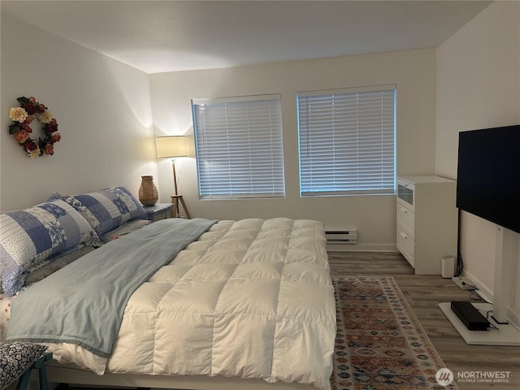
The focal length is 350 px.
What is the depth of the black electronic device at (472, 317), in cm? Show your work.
Edge pixels: (455, 300), (483, 331)
Actual span ≈ 30.4 cm
Span in the image = sqrt((483 - 455)^2 + (331 - 300)^2) = 42 px
Distance = focal length * actual span / span in the image = 350 * 30.4 / 42 = 253.3 cm
